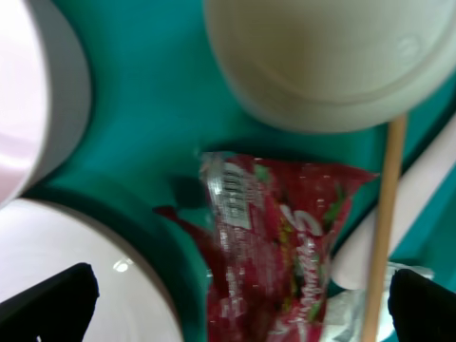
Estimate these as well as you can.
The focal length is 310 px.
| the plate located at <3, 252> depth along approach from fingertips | 2.7 in. |
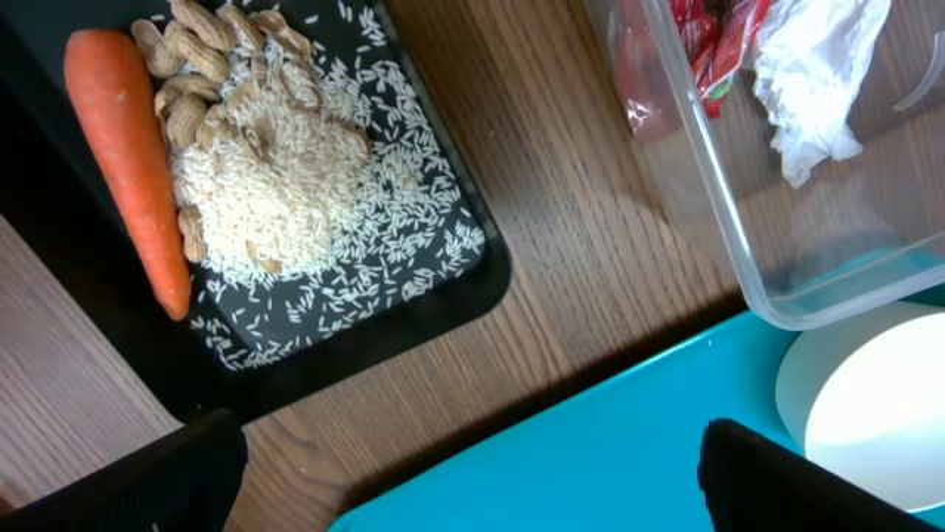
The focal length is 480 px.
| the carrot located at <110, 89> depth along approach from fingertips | 5.5 in. |
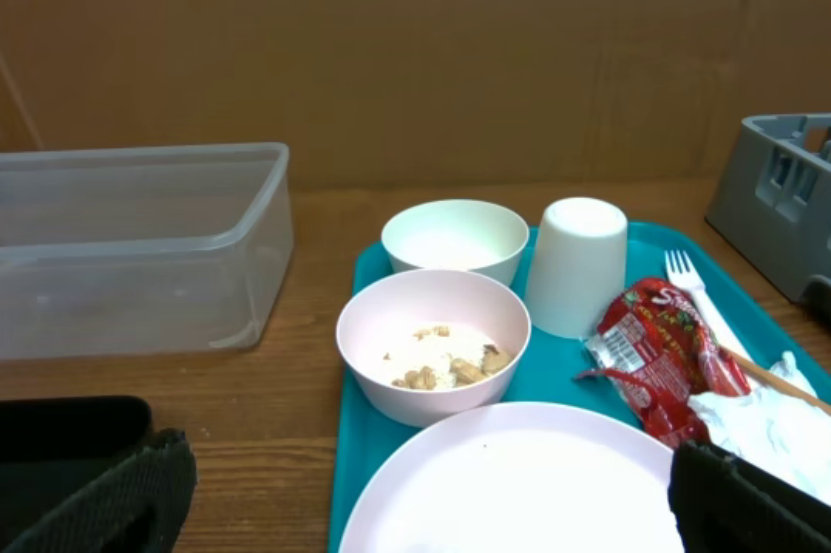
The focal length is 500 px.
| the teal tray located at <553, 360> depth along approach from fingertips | 8.5 in. |
